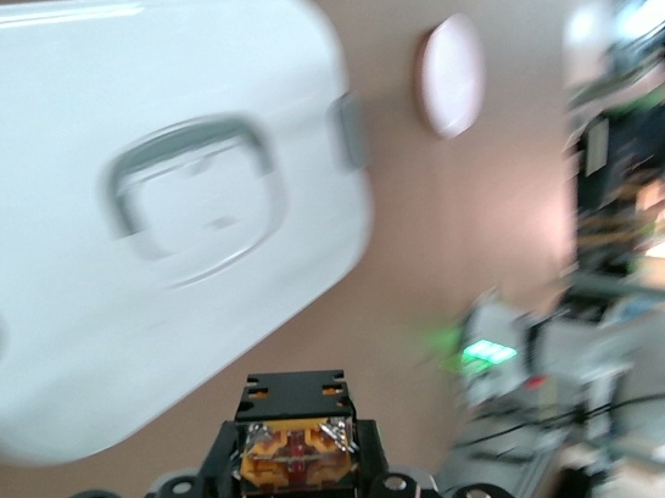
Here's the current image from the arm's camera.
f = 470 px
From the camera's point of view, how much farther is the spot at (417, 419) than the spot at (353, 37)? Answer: I'd say 20.3 centimetres.
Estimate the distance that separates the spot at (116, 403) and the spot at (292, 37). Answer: I'd say 28.4 centimetres.
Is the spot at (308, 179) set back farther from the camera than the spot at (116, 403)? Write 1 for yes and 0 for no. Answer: 1
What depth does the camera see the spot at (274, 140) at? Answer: Maybe 36.8 centimetres.
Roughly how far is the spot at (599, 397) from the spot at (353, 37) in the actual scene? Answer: ~68.9 centimetres
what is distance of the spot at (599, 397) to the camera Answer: About 77.9 centimetres from the camera.
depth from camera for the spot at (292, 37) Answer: Close to 36.0 centimetres.
